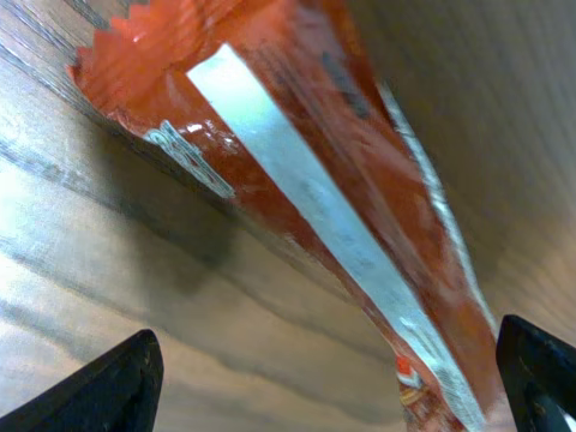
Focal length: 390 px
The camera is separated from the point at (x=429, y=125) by 12 cm.
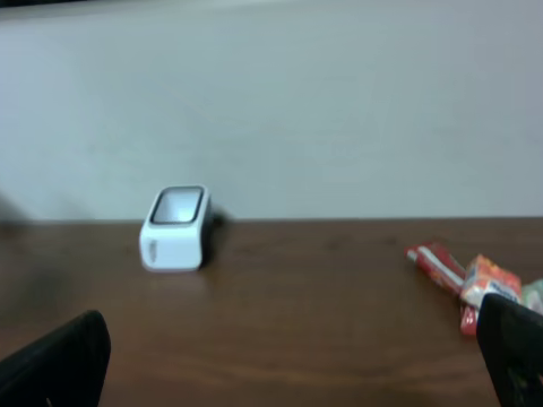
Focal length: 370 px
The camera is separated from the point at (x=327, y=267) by 52 cm.
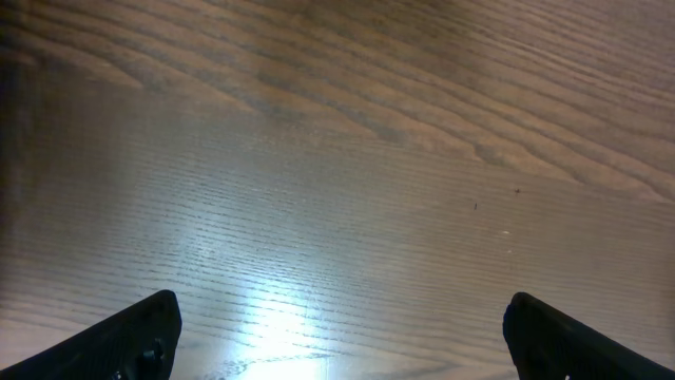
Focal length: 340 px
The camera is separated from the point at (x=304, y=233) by 26 cm.
